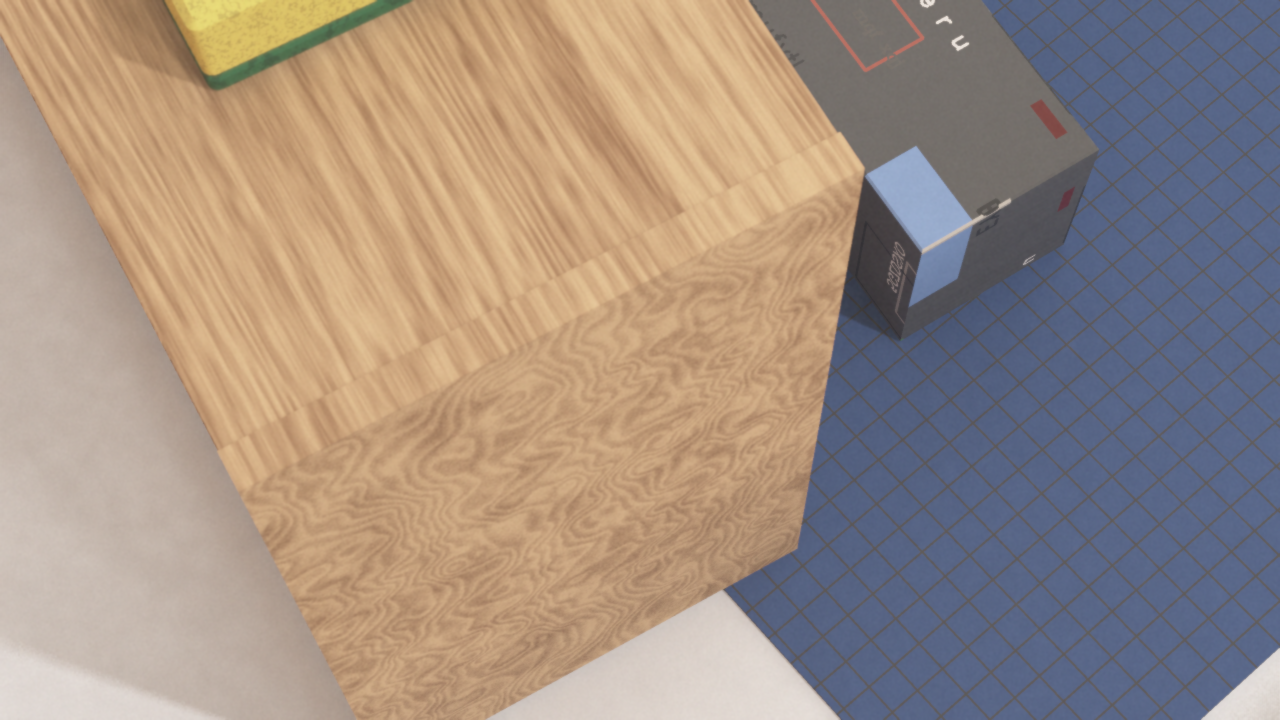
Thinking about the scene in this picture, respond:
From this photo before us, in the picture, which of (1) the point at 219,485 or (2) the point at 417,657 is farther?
(1) the point at 219,485

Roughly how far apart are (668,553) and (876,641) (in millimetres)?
100

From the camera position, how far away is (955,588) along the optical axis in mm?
766

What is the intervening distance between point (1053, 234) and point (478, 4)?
32.3cm

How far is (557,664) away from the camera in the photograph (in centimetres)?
73.9

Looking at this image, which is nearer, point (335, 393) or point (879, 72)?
point (335, 393)

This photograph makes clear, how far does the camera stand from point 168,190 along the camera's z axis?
514 mm

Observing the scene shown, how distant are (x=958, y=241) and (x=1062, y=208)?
54mm

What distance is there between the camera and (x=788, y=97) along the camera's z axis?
52.2 centimetres

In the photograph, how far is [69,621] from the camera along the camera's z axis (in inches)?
30.17

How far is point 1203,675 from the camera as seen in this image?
754mm

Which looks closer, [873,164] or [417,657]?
[417,657]

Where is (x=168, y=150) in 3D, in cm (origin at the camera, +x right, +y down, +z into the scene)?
(-10.7, -4.7, 51.8)

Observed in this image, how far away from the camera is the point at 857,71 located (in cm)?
75.8

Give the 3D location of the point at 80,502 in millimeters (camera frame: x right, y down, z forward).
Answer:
(-191, 49, 782)

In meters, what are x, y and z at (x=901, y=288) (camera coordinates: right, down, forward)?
(0.088, -0.024, 0.769)

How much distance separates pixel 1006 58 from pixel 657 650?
0.23m

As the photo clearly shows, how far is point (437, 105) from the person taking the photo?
522mm

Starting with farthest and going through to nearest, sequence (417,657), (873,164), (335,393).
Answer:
(873,164), (417,657), (335,393)

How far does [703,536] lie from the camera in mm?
700

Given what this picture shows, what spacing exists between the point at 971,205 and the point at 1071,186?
0.04 m

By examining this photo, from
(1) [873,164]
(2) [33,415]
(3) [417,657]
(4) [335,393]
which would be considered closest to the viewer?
(4) [335,393]

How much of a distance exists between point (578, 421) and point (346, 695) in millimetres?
140
